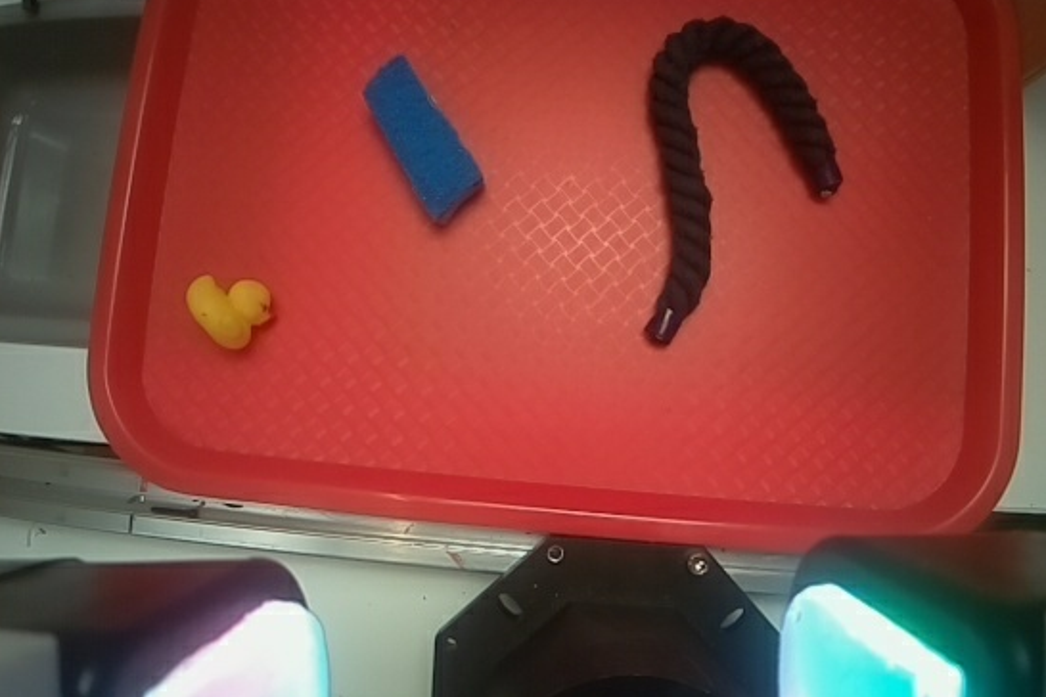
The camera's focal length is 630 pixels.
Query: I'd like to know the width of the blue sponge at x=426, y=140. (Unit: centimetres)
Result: 2.9 cm, roughly.
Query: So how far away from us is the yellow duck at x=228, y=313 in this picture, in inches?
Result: It's roughly 10.5 in from the lens.
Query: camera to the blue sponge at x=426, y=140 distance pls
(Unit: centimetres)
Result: It's roughly 27.0 cm from the lens.
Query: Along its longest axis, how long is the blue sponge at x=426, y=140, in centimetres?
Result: close to 7.3 cm
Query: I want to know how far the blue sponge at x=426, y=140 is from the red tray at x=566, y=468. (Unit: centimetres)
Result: roughly 15.5 cm
